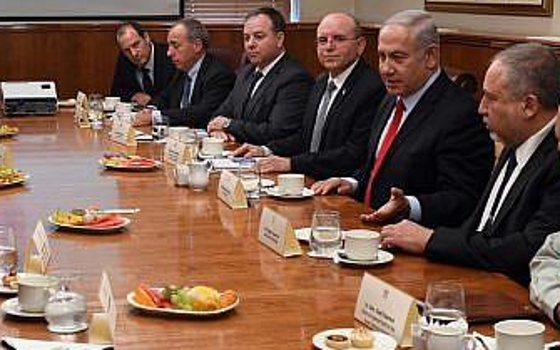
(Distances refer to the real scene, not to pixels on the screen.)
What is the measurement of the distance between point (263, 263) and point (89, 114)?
3.57 metres

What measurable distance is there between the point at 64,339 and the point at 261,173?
7.80 feet

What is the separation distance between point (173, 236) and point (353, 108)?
2.22 m

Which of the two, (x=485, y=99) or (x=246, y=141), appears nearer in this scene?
(x=485, y=99)

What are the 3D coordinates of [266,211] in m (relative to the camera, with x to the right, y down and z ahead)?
(-0.04, 0.11, 3.12)

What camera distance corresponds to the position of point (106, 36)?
29.0ft

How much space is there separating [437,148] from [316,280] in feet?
4.86

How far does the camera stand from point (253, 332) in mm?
2280

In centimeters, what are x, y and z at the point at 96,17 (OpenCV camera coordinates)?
(-151, -129, 883)

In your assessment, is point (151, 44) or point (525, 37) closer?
point (525, 37)

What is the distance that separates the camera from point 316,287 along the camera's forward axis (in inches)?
104

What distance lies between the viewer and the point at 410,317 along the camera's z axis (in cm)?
220

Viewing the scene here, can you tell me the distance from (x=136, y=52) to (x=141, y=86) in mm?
337

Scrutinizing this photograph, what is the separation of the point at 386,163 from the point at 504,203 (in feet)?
3.10

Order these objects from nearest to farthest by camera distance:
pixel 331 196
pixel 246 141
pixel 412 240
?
pixel 412 240 → pixel 331 196 → pixel 246 141

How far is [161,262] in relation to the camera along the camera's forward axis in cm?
288

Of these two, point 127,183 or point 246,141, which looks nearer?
point 127,183

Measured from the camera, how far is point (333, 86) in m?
5.49

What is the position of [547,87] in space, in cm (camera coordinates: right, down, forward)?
(81, -26, 333)

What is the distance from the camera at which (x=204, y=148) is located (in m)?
4.94

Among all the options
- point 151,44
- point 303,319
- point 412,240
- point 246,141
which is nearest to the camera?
point 303,319

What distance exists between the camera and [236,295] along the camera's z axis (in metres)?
2.53

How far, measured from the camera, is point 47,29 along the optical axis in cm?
871
